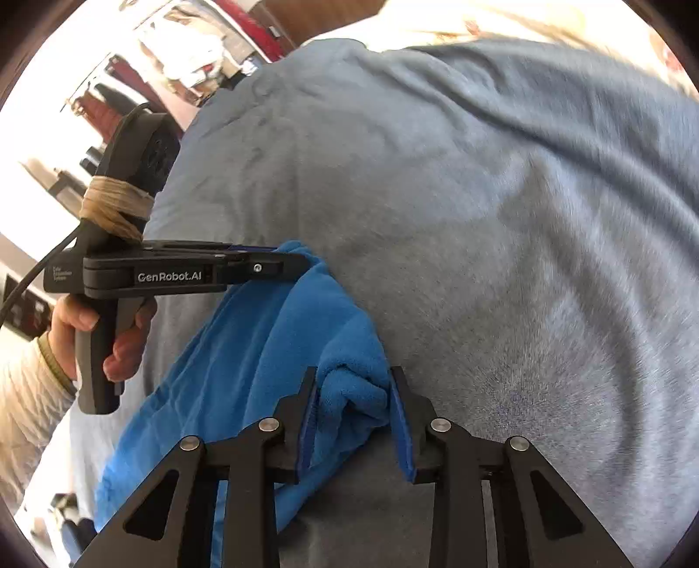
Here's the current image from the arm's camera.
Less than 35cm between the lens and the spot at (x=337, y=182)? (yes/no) Yes.
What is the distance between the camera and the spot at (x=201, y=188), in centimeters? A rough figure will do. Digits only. 37
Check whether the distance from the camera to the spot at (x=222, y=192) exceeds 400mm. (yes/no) No.
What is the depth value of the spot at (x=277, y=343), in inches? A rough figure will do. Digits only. 5
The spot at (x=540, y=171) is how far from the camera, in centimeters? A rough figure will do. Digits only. 11
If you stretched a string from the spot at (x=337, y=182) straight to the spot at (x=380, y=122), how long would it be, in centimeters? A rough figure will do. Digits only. 7
